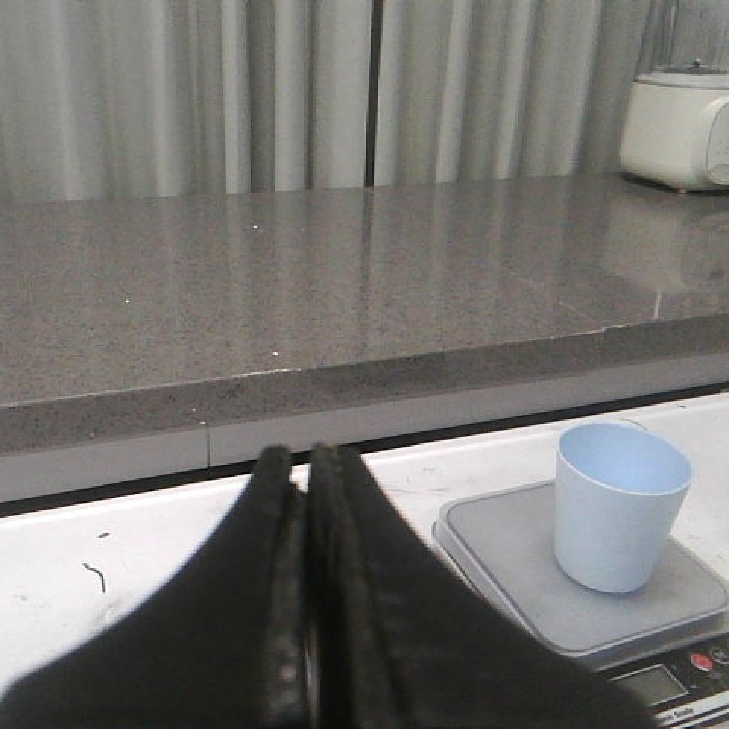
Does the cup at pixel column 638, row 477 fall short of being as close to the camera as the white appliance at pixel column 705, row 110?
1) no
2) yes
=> 1
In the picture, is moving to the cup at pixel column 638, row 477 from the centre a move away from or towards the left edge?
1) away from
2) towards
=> 1
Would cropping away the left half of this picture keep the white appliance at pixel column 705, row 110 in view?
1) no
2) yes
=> 2
